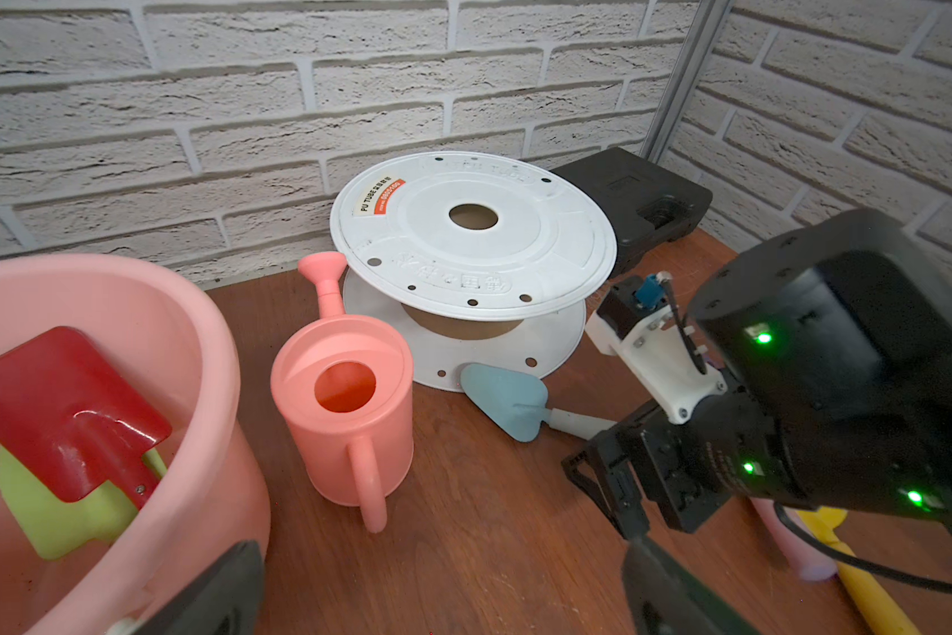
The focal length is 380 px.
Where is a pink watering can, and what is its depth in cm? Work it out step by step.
Pixel: (342, 367)
Edge pixels: (272, 392), (410, 392)
Apparent size = 410 − 272 = 138 px
Physical size ≈ 8.8 cm
Distance = focal length × physical size / apparent size = 380 × 8.8 / 138 = 24.2 cm
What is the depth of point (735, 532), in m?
0.32
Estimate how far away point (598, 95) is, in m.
0.58
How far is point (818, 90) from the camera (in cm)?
48.9
